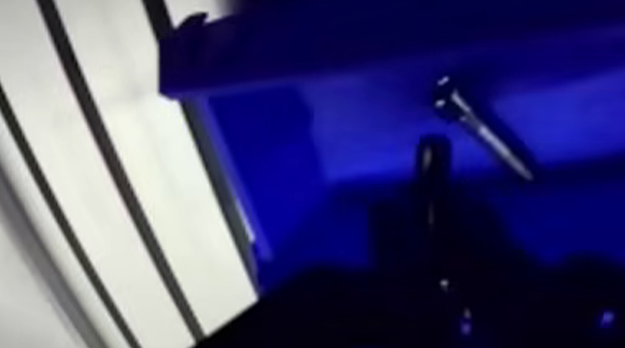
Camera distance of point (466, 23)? I'd say 14.1 centimetres.
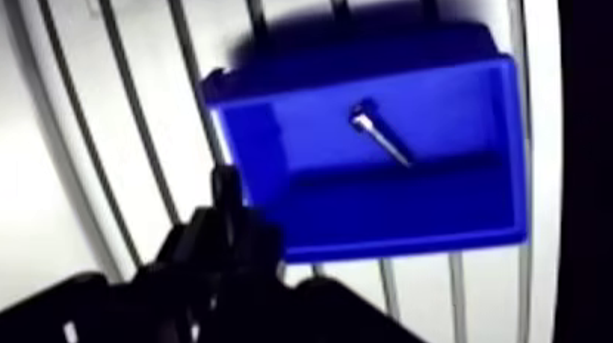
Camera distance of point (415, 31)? I'd say 30.5 centimetres.
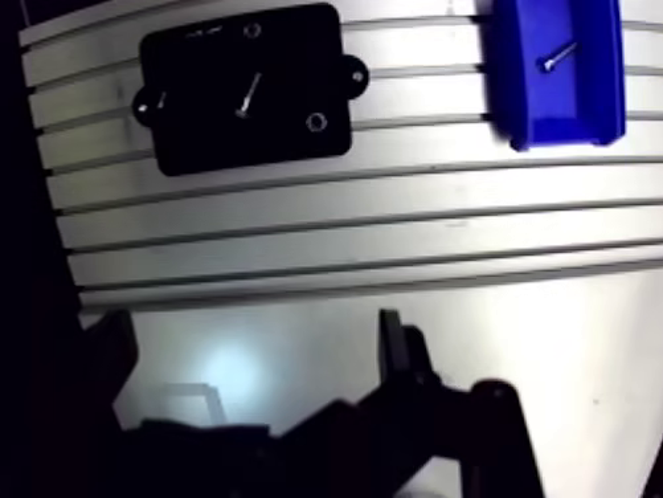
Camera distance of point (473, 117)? I'd say 48.9 centimetres.
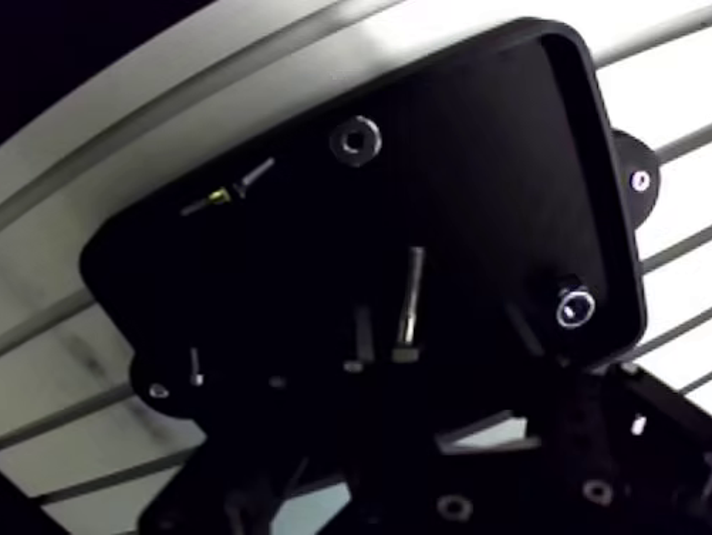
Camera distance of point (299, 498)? I'd say 28.2 centimetres.
